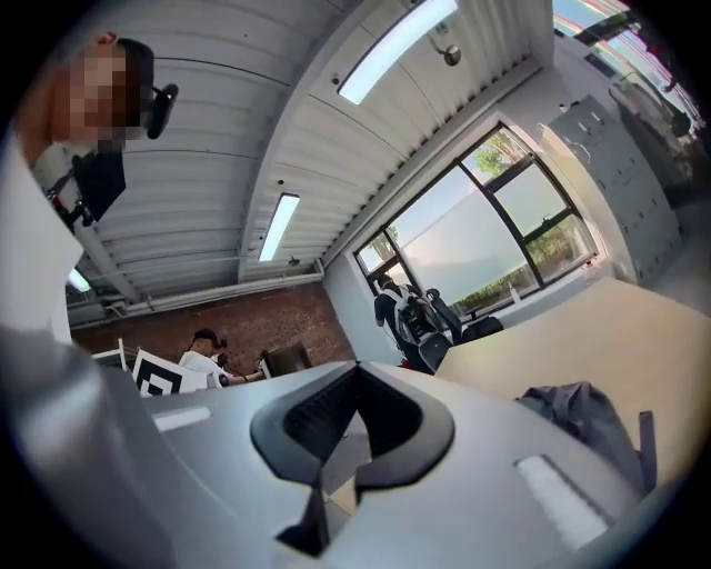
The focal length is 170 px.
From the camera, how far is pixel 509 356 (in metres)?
0.523

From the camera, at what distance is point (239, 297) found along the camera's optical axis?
2.683 meters

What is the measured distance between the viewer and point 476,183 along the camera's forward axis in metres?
1.833

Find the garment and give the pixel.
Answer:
[583,411]

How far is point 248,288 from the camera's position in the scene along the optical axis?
258.4 cm

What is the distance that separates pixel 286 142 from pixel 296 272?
2.929 meters

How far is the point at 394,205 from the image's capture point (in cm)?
248.8

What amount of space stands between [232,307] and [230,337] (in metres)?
0.536

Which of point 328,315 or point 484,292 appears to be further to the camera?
point 328,315

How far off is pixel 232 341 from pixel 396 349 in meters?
2.856

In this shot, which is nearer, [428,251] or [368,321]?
[428,251]

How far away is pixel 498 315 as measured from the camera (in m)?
1.778

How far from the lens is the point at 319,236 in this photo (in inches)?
115.24

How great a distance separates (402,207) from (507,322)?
7.515 feet

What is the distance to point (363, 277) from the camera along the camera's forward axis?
337.7 centimetres

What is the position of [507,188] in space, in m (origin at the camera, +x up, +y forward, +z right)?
(1.216, 1.591, 1.896)

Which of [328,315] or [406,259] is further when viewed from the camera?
[328,315]

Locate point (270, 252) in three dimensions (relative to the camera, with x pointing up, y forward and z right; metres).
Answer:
(0.385, 2.045, -1.202)
